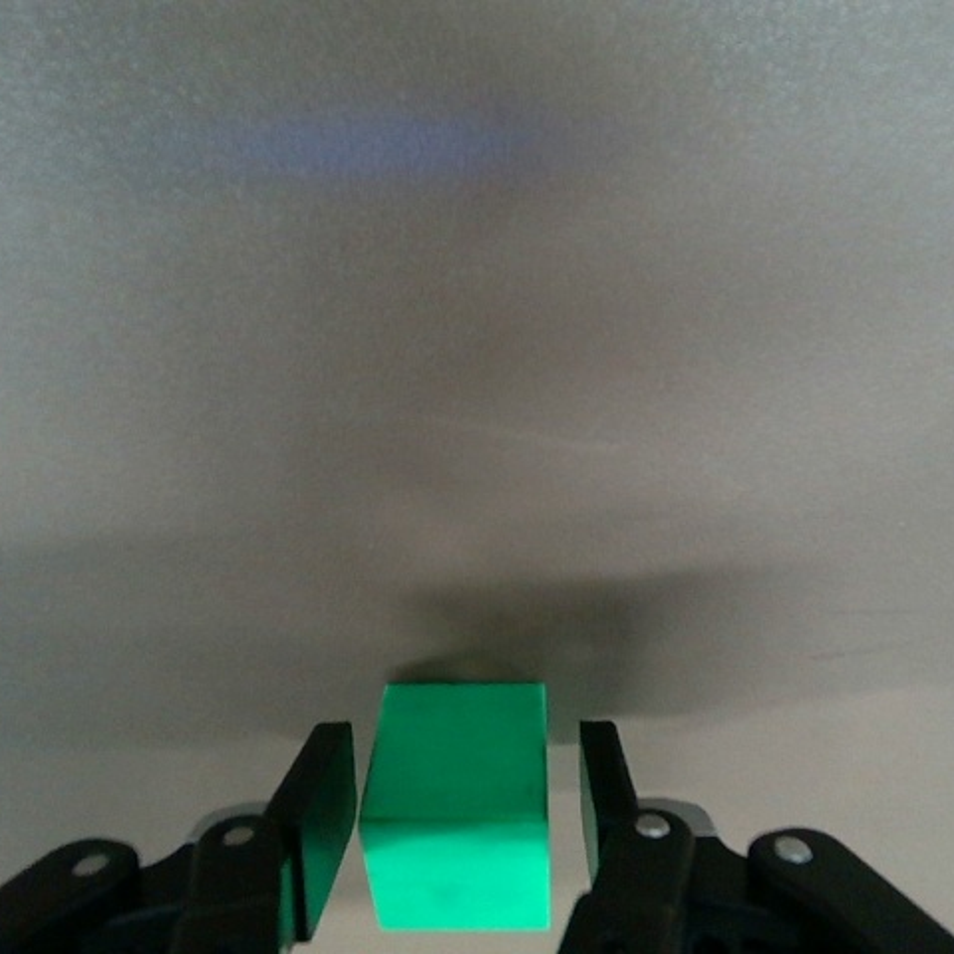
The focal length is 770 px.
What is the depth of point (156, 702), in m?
0.170
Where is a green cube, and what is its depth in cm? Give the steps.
Location: (456, 839)
Edges: (362, 806), (545, 806)
Apparent size = 545 - 362 = 183 px
Actual size ≈ 3.3 cm
Distance from the camera = focal length × actual size / apparent size = 770 × 3.3 / 183 = 13.9 cm
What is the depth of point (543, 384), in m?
0.129
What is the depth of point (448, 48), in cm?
10.4
